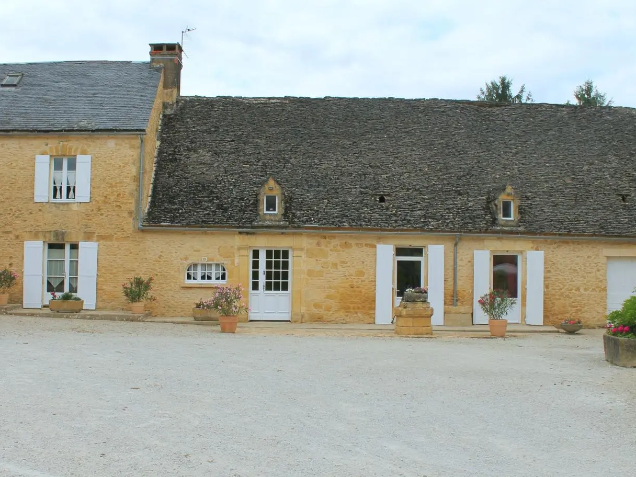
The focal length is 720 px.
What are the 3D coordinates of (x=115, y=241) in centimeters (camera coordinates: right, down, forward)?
(-475, 8, 1669)

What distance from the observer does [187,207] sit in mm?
16861

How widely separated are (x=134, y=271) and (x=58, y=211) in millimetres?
2361

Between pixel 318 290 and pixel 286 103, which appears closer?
pixel 318 290

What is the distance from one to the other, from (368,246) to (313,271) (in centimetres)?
143

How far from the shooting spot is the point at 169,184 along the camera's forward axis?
17.4 metres

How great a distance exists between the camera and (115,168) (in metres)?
16.8

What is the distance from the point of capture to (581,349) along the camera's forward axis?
13214mm

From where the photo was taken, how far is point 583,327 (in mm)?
17259

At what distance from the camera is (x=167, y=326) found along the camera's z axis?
14901 millimetres

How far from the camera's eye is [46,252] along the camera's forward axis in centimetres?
1693

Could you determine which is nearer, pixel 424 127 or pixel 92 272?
pixel 92 272

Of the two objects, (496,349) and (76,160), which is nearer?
(496,349)

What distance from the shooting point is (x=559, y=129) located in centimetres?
2034

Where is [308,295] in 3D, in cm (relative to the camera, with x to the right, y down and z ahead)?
(-23, 135, 1690)

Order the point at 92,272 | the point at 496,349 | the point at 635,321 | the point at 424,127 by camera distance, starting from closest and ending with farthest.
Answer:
the point at 635,321, the point at 496,349, the point at 92,272, the point at 424,127

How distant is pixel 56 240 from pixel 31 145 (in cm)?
238

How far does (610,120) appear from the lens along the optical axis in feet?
68.7

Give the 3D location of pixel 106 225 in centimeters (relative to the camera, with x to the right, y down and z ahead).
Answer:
(-499, -31, 1674)

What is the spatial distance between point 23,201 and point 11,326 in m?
4.60

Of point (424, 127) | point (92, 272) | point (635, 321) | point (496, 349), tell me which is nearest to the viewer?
point (635, 321)

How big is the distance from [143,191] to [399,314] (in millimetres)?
6667

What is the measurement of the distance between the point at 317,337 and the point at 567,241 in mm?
7136
